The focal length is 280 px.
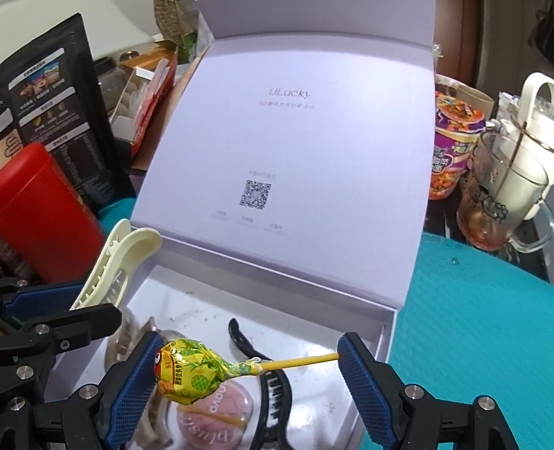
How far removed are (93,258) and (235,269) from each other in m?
0.188

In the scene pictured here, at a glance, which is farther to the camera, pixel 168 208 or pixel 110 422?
pixel 168 208

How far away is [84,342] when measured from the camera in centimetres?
9.5

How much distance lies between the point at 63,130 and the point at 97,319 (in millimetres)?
256

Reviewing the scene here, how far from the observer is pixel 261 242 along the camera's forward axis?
178 millimetres

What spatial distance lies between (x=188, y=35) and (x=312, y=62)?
1.137 ft

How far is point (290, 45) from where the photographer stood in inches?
8.54

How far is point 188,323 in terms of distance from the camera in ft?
0.682

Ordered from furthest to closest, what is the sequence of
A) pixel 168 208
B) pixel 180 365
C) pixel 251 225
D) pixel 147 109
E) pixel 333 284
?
pixel 147 109 → pixel 168 208 → pixel 251 225 → pixel 333 284 → pixel 180 365

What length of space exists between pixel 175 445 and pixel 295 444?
0.086m

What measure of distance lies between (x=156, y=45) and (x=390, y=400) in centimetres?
56.8

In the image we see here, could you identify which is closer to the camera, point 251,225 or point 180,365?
point 180,365

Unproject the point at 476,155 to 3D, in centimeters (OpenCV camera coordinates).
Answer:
(20.9, -8.0, 22.7)

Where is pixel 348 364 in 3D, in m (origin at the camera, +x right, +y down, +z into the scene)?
(0.030, 0.055, 0.097)

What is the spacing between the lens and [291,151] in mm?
188

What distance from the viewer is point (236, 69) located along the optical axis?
0.741 ft

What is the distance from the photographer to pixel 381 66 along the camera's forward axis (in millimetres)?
187

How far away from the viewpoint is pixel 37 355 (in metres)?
0.066

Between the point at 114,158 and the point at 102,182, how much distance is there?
0.034m

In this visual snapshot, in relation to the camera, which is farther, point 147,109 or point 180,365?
point 147,109

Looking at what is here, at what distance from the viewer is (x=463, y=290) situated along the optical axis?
0.652ft

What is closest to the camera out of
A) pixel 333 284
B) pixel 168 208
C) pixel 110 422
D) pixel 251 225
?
pixel 110 422

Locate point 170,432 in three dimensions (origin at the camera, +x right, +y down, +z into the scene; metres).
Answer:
(-0.074, 0.147, 0.145)
